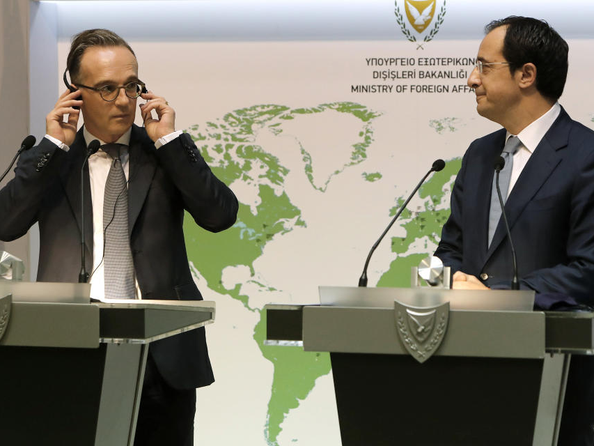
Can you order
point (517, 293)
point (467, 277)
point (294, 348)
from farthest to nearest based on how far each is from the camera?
point (294, 348), point (467, 277), point (517, 293)

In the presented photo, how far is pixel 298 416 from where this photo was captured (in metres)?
8.66

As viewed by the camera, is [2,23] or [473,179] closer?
[473,179]

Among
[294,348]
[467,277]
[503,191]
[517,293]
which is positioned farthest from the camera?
[294,348]

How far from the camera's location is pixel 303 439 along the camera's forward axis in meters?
8.66

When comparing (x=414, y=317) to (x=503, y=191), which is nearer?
(x=414, y=317)

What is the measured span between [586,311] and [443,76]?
484 cm

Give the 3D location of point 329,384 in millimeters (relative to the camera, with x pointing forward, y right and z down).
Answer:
(8686, 166, 835)

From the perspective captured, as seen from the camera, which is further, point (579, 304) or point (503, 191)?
point (503, 191)

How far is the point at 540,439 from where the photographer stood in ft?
11.9

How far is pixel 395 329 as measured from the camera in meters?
3.48

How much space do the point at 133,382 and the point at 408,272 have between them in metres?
4.61

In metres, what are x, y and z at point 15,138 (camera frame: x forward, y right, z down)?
(8.79, -1.47, -0.44)

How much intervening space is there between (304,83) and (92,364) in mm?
5171

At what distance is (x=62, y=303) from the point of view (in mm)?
3659

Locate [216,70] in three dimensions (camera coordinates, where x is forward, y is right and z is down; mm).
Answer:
(8933, -426, -814)

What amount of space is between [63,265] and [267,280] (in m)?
3.87

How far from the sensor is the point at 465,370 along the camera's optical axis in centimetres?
352

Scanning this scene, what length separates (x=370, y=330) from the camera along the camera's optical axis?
351 cm

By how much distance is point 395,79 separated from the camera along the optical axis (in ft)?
28.4

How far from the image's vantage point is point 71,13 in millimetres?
9096

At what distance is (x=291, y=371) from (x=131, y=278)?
3.75 m

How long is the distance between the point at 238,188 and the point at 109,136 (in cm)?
360
